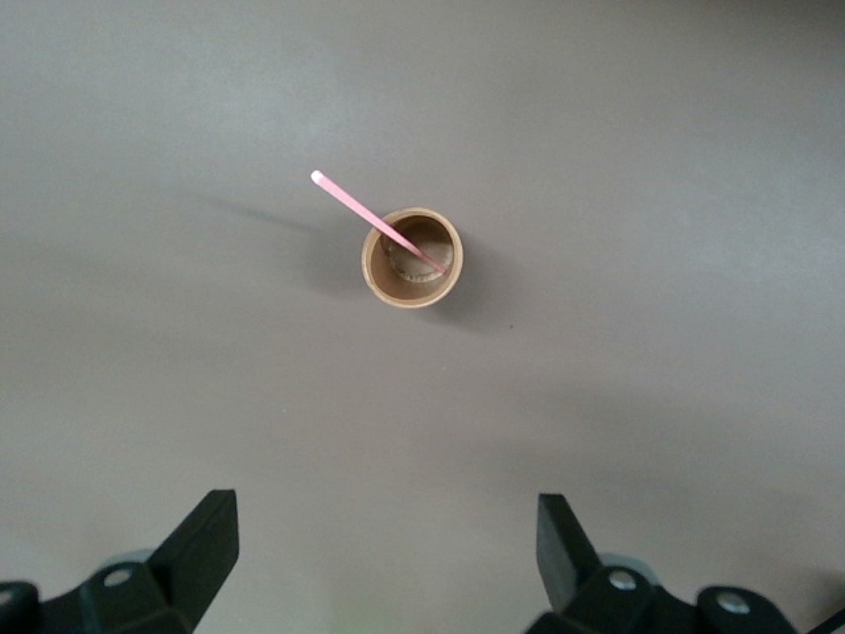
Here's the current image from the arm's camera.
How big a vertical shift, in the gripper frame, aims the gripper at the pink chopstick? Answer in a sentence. In the tool frame, the up-or-down offset from the tool line to the pink chopstick is 10.5 centimeters up.
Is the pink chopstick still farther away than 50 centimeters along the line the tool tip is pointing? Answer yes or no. no
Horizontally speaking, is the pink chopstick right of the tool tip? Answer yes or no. no
